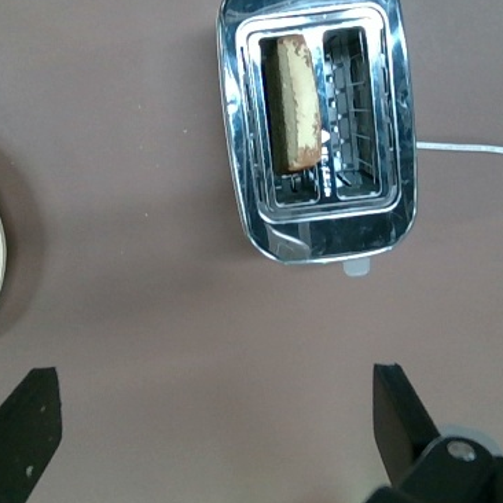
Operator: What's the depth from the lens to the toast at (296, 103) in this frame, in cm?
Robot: 39.7 cm
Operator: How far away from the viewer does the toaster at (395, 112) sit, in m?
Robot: 0.435 m
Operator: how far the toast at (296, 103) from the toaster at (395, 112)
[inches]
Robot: 3.6 in
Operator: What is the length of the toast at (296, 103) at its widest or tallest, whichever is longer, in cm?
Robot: 10.1 cm
